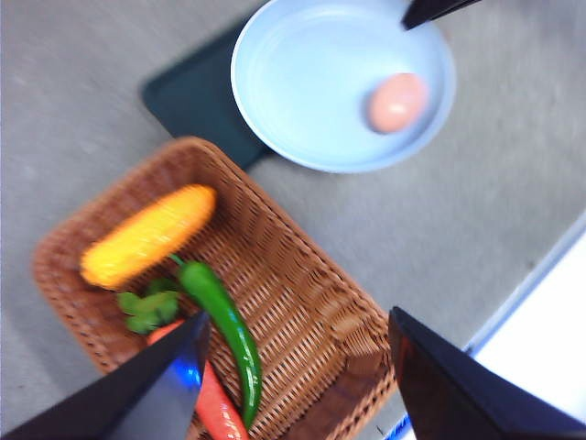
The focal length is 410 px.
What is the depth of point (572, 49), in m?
0.531
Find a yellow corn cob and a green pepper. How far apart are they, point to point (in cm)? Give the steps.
Yellow corn cob: at (149, 236), depth ≈ 37.6 cm
Green pepper: at (202, 286), depth ≈ 37.4 cm
Gap in the image plane ≈ 6.6 cm
Depth gap = 37.6 - 37.4 = 0.2 cm
Distance = √(gap in the image plane² + depth gap²) = √(6.6² + 0.2²) = 6.6 cm
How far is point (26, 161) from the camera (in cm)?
47.1
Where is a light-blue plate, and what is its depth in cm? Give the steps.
Location: (309, 59)
Edge pixels: (232, 86), (454, 86)
Apparent size = 454 - 232 = 222 px
Actual size ≈ 22.7 cm
Depth = focal length · actual size / apparent size = 410 · 22.7 / 222 = 41.9 cm
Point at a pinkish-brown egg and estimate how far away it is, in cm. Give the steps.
Location: (399, 100)
Edge pixels: (372, 127), (420, 79)
Apparent size = √((420 - 372)² + (127 - 79)²) = 68 px
Actual size ≈ 6.8 cm
Depth = focal length · actual size / apparent size = 410 · 6.8 / 68 = 41.0 cm
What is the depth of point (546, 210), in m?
0.453
